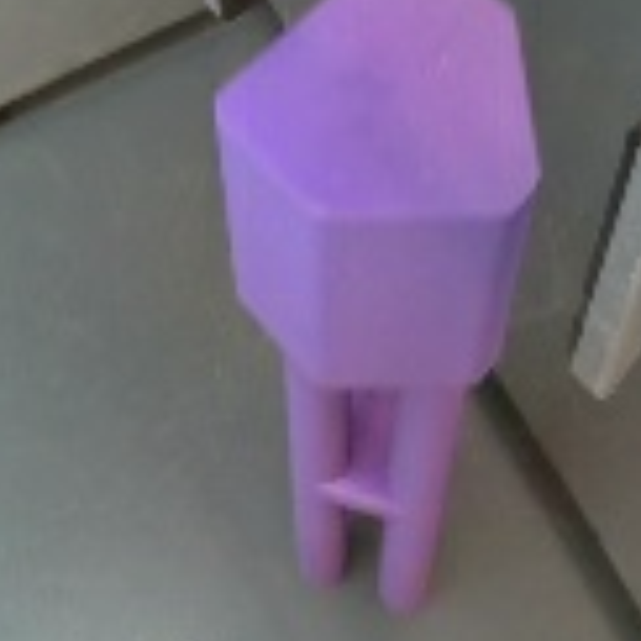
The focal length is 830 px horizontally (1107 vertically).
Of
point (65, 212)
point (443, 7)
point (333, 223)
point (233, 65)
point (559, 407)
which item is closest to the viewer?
point (333, 223)

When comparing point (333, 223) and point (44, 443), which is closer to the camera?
point (333, 223)

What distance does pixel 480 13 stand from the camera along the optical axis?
0.152 metres

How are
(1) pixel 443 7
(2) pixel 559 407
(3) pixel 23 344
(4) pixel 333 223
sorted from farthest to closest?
(3) pixel 23 344 → (2) pixel 559 407 → (1) pixel 443 7 → (4) pixel 333 223

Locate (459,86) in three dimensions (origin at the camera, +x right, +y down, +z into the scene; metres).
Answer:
(0.025, -0.031, 0.143)

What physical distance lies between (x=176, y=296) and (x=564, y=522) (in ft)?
0.497

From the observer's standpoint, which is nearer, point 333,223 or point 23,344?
point 333,223

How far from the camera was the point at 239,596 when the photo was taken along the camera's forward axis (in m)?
0.260

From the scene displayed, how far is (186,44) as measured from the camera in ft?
1.210

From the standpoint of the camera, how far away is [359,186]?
0.438 ft

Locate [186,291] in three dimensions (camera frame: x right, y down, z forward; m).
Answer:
(-0.050, -0.008, 0.310)

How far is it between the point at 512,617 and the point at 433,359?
124 millimetres

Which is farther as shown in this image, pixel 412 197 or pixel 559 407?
pixel 559 407

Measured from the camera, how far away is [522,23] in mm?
286

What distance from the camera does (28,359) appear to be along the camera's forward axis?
29.8 cm

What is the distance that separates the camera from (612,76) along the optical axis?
0.263m

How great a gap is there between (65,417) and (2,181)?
9.1 centimetres

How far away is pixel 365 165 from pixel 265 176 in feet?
0.055

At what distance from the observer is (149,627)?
10.08 inches

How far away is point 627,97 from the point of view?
0.851ft

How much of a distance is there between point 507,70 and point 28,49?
0.255 metres

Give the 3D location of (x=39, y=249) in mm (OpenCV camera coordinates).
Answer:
(-107, -20, 319)

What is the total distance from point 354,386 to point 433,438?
0.114 ft
